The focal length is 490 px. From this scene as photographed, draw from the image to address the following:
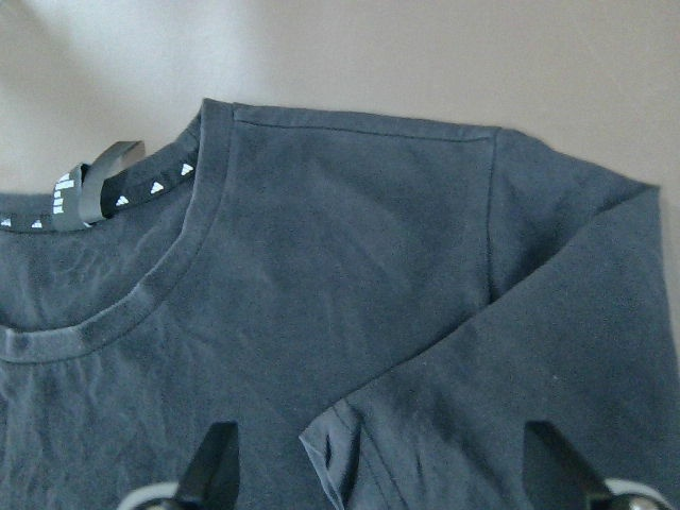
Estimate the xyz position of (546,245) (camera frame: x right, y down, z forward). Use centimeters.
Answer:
(8.0, -0.3, 19.2)

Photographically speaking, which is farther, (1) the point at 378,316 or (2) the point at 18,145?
(2) the point at 18,145

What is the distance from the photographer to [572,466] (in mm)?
110

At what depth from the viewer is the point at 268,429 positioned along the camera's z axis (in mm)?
205

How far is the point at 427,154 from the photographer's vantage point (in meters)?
0.215

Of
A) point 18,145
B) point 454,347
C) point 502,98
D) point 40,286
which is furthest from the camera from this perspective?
point 18,145

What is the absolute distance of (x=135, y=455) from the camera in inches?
8.56

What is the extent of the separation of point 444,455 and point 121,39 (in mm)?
284

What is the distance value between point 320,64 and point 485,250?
0.127 metres

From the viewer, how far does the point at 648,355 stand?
0.533 ft

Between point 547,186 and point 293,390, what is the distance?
0.437 ft

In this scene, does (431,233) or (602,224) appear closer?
(602,224)

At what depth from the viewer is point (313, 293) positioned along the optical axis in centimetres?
21.4

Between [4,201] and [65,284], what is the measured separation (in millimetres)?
69

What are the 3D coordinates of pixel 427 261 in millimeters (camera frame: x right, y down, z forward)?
(36, 4, 205)

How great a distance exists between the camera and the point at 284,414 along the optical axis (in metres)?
0.205

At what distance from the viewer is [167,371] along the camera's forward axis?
0.222 m

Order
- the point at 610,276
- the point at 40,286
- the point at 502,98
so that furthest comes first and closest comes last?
the point at 40,286
the point at 502,98
the point at 610,276

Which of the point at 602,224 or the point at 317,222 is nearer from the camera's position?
the point at 602,224

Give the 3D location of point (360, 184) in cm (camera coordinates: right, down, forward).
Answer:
(0.9, -3.1, 22.1)

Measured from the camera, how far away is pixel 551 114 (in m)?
0.210

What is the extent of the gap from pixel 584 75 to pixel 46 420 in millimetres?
292

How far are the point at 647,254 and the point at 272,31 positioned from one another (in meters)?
0.208
